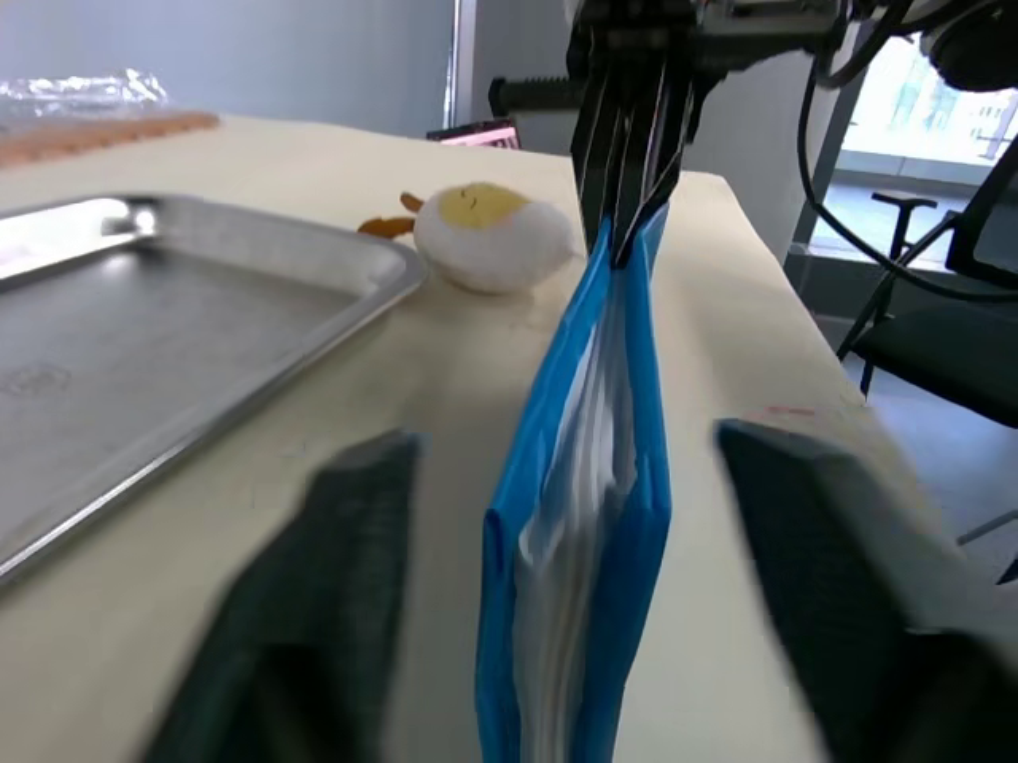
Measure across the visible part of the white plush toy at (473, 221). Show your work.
Actual size ≈ 5.3 cm
Edges: (453, 280), (487, 184)
Size in the image = √((487 − 453)² + (280 − 184)²) = 102 px
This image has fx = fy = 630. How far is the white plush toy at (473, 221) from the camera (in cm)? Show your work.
Distance from the camera = focal length × actual size / size in the image = 630 × 5.3 / 102 = 32.7 cm
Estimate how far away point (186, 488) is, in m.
0.187
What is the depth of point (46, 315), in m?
0.279
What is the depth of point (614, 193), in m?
0.185
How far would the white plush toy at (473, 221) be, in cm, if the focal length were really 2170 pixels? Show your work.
Distance from the camera = focal length × actual size / size in the image = 2170 × 5.3 / 102 = 112.8 cm
